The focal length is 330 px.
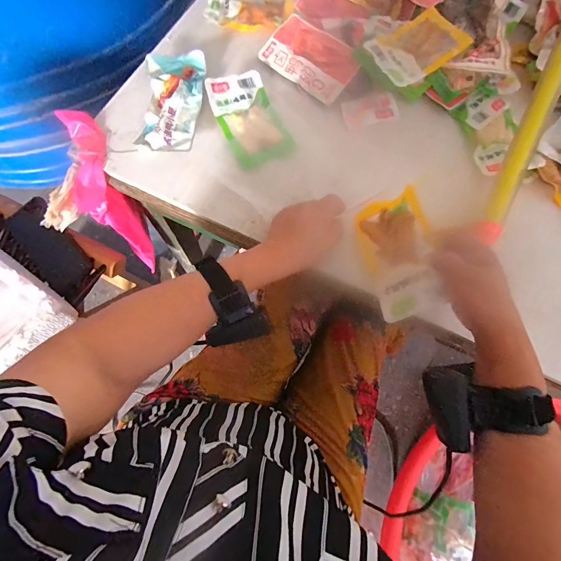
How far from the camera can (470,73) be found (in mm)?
454

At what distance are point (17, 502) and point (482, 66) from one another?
63.6cm

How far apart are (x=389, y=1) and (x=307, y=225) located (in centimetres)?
41.7

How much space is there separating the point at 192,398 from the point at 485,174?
0.473m

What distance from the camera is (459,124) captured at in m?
0.457

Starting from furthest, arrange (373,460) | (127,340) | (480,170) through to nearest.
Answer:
1. (373,460)
2. (480,170)
3. (127,340)

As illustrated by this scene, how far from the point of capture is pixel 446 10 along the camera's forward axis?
0.478 metres

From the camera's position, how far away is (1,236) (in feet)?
1.871

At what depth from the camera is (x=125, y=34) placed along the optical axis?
70.2 cm

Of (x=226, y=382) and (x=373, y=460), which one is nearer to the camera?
(x=226, y=382)

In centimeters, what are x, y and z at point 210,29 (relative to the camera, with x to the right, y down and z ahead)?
(-10.9, -39.0, 50.7)

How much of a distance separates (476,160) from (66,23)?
2.556ft

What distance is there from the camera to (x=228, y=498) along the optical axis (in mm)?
212

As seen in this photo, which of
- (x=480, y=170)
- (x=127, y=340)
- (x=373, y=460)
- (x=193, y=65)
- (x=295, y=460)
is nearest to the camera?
(x=127, y=340)

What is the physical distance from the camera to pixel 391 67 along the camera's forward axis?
16.80 inches

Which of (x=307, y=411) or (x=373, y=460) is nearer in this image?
(x=307, y=411)

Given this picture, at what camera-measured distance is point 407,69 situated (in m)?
0.431

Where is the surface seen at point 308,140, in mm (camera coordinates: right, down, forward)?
(39, -190, 442)

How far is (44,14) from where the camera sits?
60.7 centimetres

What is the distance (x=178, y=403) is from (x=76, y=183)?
0.315m

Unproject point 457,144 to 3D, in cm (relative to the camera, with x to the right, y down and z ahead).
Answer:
(24.3, -18.7, 44.8)

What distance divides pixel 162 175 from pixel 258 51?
251mm

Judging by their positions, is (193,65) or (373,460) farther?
(373,460)
